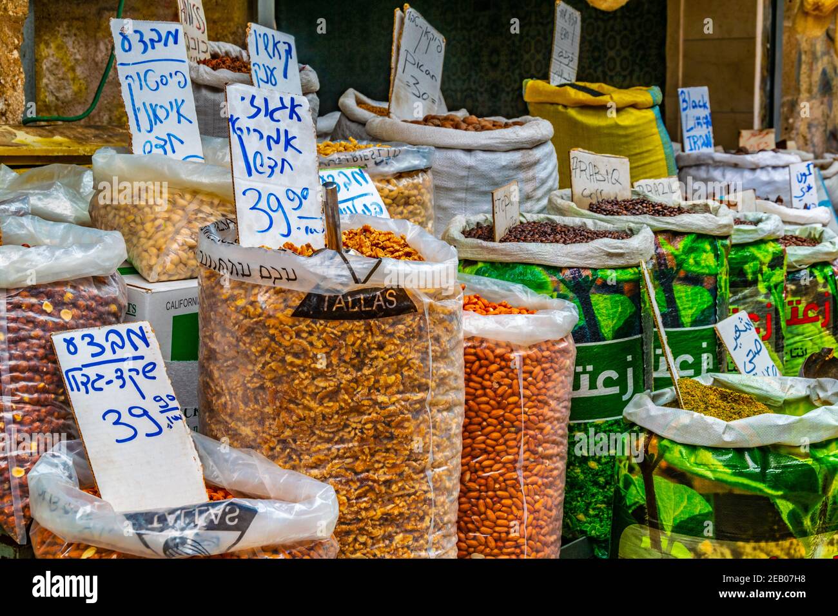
**Question:** Depth to the green printed plastic sack at (594,339), please. Roughly is fine.
**Answer:** Maybe 9 ft.

**Question:** Guess how far the yellow plastic bag at (604,125) is from the lens. Roughly is fine.
**Answer:** Roughly 13 ft from the viewpoint.

**Question:** Give the true size of the plastic bag of nuts at (343,375) along its longest axis. Roughly is fine.
**Answer:** It comes to about 2 ft.

